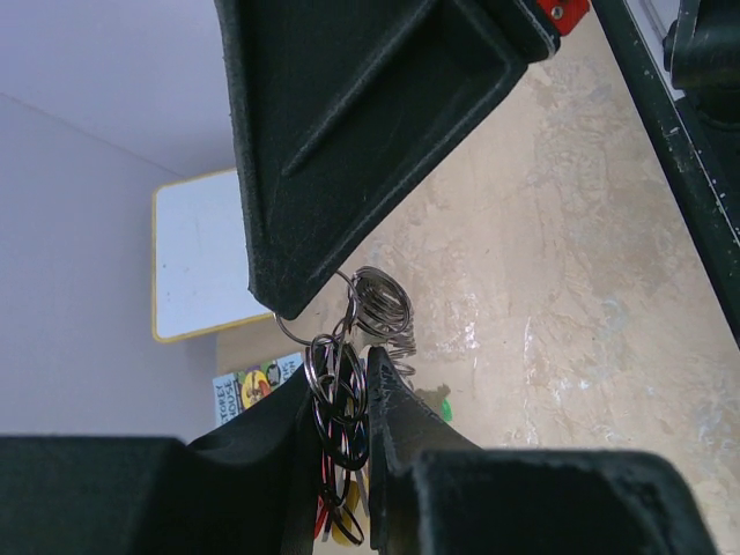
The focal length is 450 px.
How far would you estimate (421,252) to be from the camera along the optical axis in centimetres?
57.6

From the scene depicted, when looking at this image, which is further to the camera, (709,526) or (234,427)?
(709,526)

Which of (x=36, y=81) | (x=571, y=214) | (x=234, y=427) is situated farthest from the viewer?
(x=36, y=81)

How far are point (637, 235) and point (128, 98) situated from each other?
728mm

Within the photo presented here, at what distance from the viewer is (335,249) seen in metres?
0.107

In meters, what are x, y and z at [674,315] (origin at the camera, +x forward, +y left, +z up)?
(0.394, -0.264, -0.030)

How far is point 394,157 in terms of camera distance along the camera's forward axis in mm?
102

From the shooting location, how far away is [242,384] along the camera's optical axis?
27.17 inches

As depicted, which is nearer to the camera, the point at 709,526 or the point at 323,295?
the point at 709,526

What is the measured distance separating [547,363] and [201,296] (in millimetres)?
491

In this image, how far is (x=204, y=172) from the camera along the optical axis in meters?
0.866

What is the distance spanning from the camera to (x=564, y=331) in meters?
0.447

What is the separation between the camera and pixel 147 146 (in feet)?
2.581

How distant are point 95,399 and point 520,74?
712mm

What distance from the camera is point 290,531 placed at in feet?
0.213

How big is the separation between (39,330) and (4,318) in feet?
0.135

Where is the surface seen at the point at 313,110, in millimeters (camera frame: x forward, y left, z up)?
(95, 13, 36)

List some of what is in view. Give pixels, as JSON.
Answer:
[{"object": "keyring", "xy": [303, 335]}, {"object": "silvery coil", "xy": [382, 305]}]
